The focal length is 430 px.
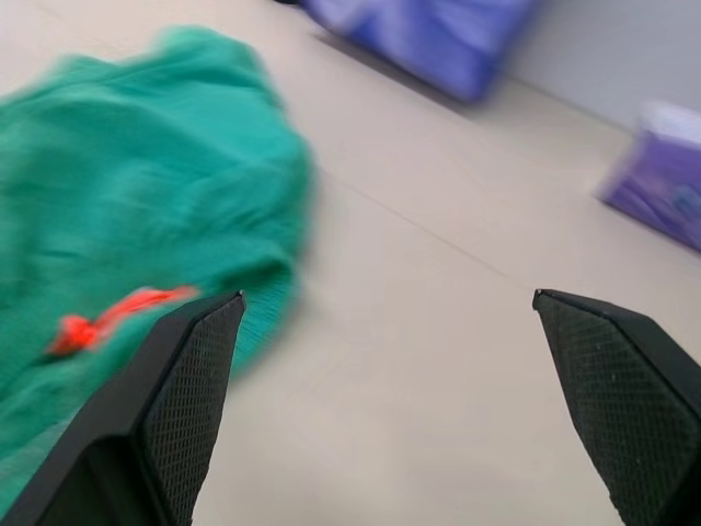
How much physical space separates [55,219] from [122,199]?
0.036 metres

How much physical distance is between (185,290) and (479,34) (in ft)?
1.337

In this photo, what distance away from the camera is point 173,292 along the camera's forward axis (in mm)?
223

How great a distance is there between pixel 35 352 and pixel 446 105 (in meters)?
0.467

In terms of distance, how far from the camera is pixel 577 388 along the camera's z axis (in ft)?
0.282

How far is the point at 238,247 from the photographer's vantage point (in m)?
0.246

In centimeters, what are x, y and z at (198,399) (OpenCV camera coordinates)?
(-2.6, 2.4, 7.4)

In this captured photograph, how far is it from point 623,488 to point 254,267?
7.95 inches

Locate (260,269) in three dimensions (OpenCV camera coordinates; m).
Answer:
(-0.049, 0.003, 0.245)

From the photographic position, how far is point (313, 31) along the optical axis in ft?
1.865

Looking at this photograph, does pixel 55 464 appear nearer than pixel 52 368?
Yes

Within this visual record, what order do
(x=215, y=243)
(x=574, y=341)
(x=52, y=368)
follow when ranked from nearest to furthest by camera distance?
(x=574, y=341), (x=52, y=368), (x=215, y=243)

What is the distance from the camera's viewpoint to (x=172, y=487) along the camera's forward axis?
0.064m

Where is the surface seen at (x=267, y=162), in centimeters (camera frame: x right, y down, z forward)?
(-5.4, -6.9, 29.5)

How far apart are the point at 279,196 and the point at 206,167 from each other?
0.178 feet

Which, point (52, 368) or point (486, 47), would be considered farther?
point (486, 47)

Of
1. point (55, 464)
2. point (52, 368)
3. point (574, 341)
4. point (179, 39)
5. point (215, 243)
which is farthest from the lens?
point (179, 39)

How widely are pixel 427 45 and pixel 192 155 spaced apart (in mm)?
317

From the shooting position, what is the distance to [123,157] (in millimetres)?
265

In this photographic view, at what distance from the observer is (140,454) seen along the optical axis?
0.186ft

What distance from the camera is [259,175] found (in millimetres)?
283

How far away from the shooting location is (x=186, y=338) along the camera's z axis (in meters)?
0.072
